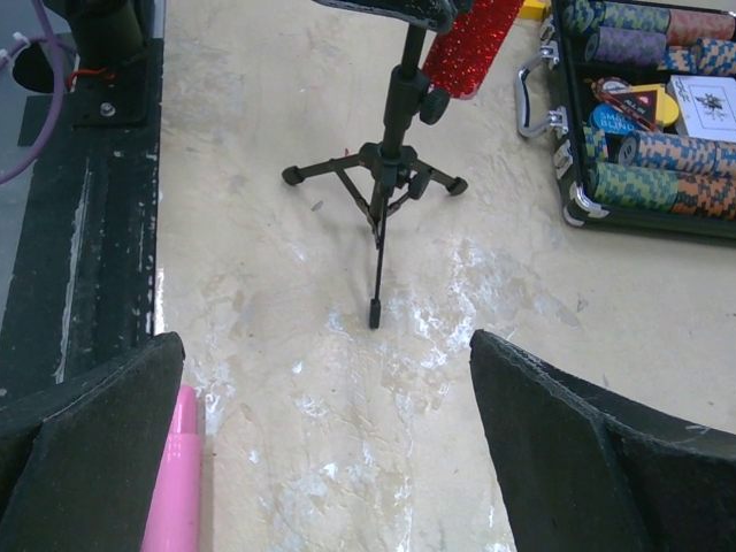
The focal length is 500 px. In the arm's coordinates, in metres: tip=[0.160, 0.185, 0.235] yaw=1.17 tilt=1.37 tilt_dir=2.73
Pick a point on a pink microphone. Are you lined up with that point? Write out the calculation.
Pink microphone: at (175, 503)
Going straight down, the gripper lands at: (313, 496)
Offset right in the image ≈ -0.085 m
Offset up in the image ≈ -0.010 m
Image right, in the arm's axes = (cos(yaw), sin(yaw)) = (cos(1.17), sin(1.17)) = (0.390, 0.921)
Image up, in the arm's axes = (-sin(yaw), cos(yaw)) = (-0.921, 0.390)
Move = offset right × image right + offset up × image up = -0.085 × (0.390, 0.921) + (-0.010) × (-0.921, 0.390) = (-0.024, -0.082) m
Target = tip + move = (0.160, 0.185) + (-0.024, -0.082) = (0.136, 0.103) m
Length of the move = √((-0.024)² + (-0.082)²) = 0.085 m
Lined up (within 0.02 m)? 0.085 ≥ 0.02, so no
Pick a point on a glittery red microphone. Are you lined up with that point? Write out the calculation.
Glittery red microphone: at (464, 51)
Going straight down, the gripper lands at: (313, 496)
Offset right in the image ≈ 0.084 m
Offset up in the image ≈ 0.216 m
Image right, in the arm's axes = (cos(yaw), sin(yaw)) = (cos(1.17), sin(1.17)) = (0.390, 0.921)
Image up, in the arm's axes = (-sin(yaw), cos(yaw)) = (-0.921, 0.390)
Move = offset right × image right + offset up × image up = 0.084 × (0.390, 0.921) + 0.216 × (-0.921, 0.390) = (-0.166, 0.162) m
Target = tip + move = (0.160, 0.185) + (-0.166, 0.162) = (-0.006, 0.347) m
Length of the move = √((-0.166)² + 0.162²) = 0.232 m
Lined up (within 0.02 m)? 0.232 ≥ 0.02, so no
